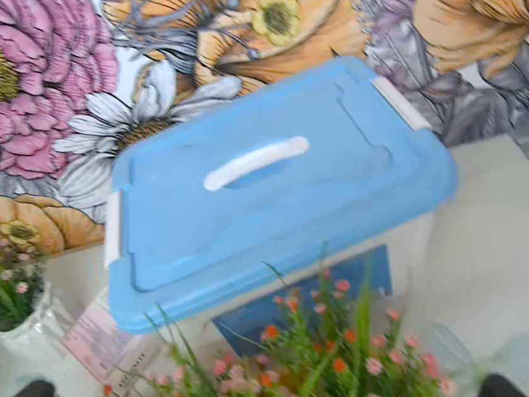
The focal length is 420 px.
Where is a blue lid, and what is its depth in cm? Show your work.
Pixel: (276, 188)
Endpoints: (119, 249), (408, 123)
Span in the image = √((408 − 119)² + (249 − 123)²) = 315 px
Actual span ≈ 29.5 cm
Depth = focal length × actual span / span in the image = 420 × 29.5 / 315 = 39.3 cm
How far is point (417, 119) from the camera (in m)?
0.395
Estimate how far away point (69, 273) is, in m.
0.652
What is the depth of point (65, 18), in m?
0.499
